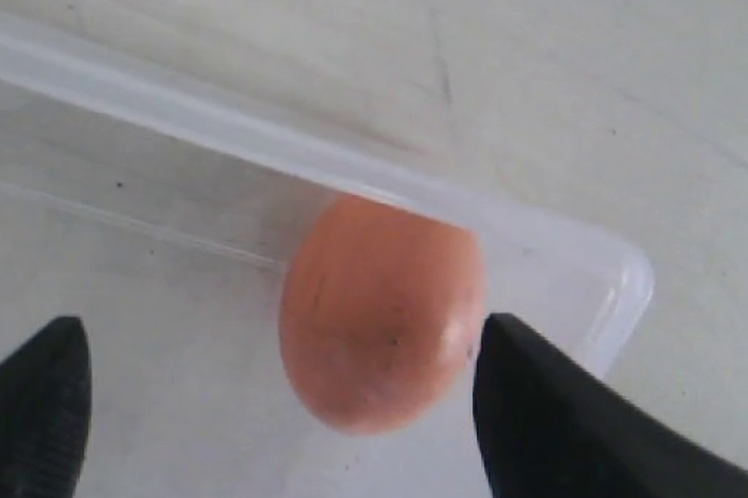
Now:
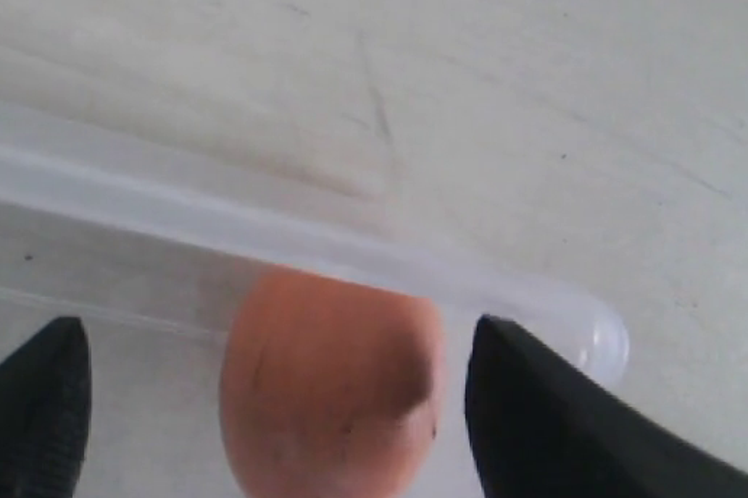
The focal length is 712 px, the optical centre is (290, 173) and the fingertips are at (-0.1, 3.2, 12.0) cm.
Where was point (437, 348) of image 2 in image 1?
[478, 277]
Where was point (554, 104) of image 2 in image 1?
[609, 84]
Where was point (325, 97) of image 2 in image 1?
[394, 64]
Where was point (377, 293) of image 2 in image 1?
[429, 223]
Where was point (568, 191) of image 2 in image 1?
[614, 161]
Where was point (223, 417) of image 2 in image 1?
[283, 332]
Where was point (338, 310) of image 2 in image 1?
[397, 242]
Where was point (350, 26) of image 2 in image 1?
[423, 3]
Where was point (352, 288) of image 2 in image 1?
[410, 225]
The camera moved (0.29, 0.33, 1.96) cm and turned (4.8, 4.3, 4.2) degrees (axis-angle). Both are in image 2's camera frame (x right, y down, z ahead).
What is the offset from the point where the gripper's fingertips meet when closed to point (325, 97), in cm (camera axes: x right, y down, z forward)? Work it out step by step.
In image 1: (394, 64)
Lens distortion: small
With the camera's turn undone = (394, 64) rotated by (-4.8, -4.3, -4.2) degrees = (333, 120)
Disparity in y = 120 - 97 = 23 px
Pixels from centre = 120 - 173 = -53 px
Depth = (focal length × move down - pixels from centre × move ahead) / disparity = (712 × 0.33 - (-53) × 1.96) / 23 = (234.96 - (-103.88)) / 23 = 338.84 / 23 = 14.7 cm
Right of the camera = (x - centre x) × depth / focal length = (325 - 290) × 14.7 / 712 = 0.7 cm
Down from the camera = (y - centre y) × depth / focal length = (97 - 173) × 14.7 / 712 = -1.6 cm
From the fingertips = (right, down, depth) - fingertips = (0.7, -1.6, 14.7) - (-0.1, 3.2, 12.0) = (0.8, -4.8, 2.7) cm
Between the fingers? no
